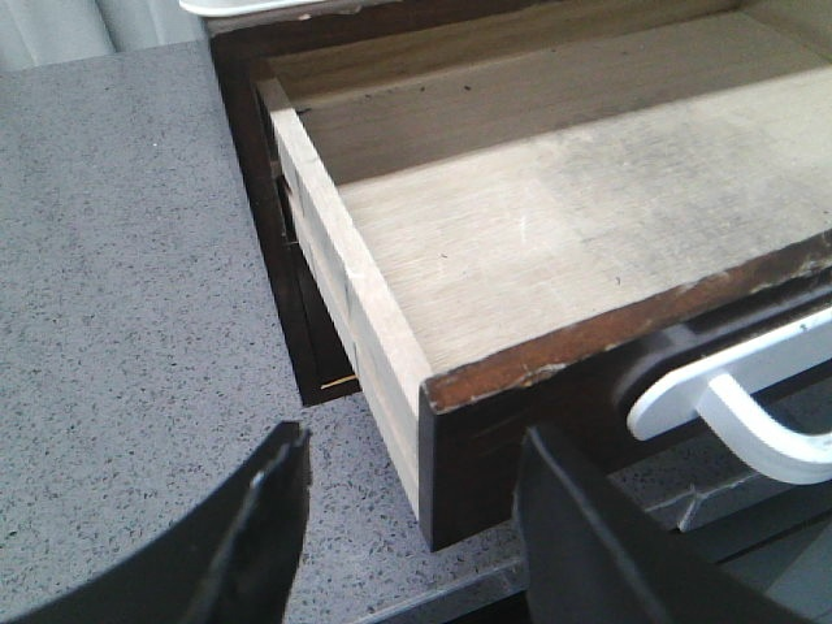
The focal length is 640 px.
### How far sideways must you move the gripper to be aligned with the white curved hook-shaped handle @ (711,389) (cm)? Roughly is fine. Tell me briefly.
Close to 8 cm right.

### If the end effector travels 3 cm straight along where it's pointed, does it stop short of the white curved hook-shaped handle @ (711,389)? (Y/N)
Y

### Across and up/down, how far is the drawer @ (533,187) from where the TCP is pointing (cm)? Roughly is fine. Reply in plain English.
Needs 6 cm right and 1 cm up to point at the drawer.

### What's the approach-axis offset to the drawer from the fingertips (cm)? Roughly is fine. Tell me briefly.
19 cm forward.

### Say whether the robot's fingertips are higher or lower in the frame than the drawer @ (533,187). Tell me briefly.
The robot's fingertips are lower in the frame.

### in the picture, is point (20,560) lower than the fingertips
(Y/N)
Y.

